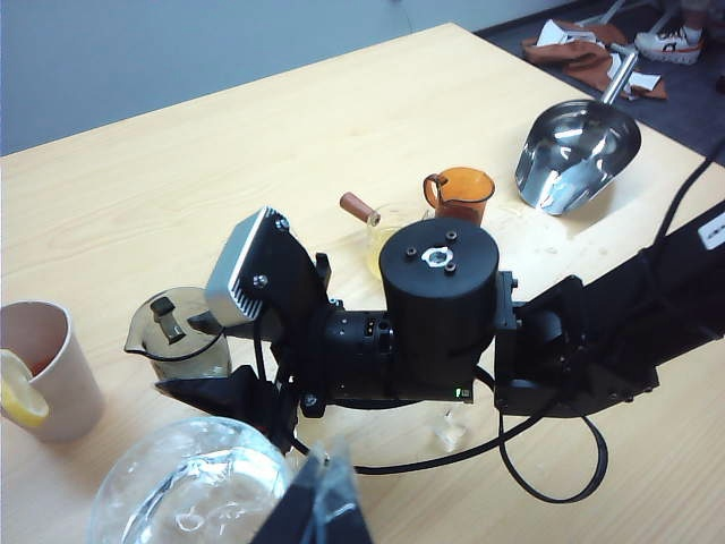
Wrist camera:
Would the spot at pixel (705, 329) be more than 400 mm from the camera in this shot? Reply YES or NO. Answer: NO
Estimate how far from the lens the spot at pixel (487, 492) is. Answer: 373 mm
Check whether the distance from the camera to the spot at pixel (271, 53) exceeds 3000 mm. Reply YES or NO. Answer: NO
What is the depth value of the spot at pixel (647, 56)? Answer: 2709 mm
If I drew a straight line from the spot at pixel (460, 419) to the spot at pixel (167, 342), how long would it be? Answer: 228 mm
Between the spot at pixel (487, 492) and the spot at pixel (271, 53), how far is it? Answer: 1932 mm
